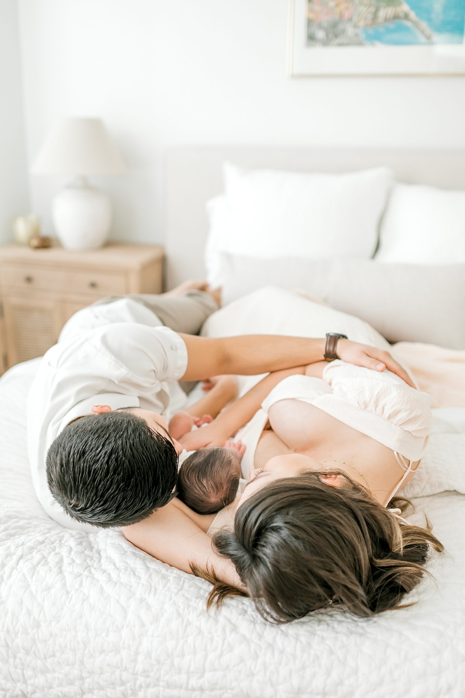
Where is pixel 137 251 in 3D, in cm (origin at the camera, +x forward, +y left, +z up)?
(264, 48, 50)

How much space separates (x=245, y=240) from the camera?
2.16 meters

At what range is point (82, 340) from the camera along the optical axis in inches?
44.5

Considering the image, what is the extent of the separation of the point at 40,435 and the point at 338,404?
2.02 ft

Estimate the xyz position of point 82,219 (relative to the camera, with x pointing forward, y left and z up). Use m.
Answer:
(2.52, 0.73, 0.63)

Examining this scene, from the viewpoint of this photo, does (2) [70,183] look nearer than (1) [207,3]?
No

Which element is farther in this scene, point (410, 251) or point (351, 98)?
point (351, 98)

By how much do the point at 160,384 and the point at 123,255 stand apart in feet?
4.77

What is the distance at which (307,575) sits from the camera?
72 cm

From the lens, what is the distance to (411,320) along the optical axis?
1.71 metres

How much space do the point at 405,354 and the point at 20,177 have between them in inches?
91.3

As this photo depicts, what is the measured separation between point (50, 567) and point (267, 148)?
209 cm

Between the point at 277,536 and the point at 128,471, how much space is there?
255 mm

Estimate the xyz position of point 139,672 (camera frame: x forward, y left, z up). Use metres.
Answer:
(0.76, 0.14, -0.47)

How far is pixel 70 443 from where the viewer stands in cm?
85

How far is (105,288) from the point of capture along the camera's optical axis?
8.09 feet

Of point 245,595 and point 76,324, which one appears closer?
point 245,595

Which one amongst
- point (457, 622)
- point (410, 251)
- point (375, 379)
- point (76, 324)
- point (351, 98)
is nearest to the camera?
point (457, 622)

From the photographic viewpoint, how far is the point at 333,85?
2340 millimetres

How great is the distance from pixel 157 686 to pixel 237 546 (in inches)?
8.9

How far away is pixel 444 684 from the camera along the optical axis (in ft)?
2.27

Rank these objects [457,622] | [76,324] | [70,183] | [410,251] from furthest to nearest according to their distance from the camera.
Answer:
[70,183] > [410,251] > [76,324] > [457,622]

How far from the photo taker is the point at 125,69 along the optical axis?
2576 millimetres
